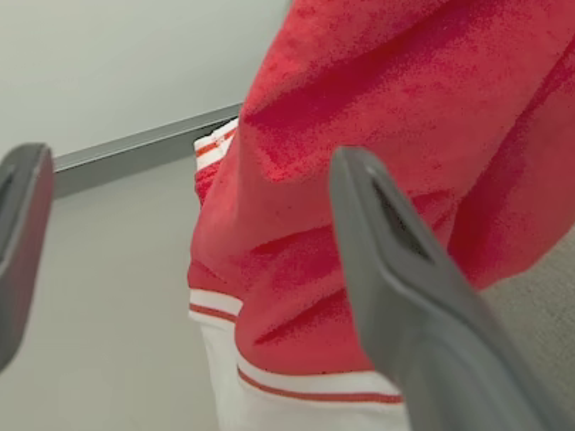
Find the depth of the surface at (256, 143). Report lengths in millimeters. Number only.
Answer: 184
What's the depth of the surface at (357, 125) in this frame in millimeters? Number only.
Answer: 175
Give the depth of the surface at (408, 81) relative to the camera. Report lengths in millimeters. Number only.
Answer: 167
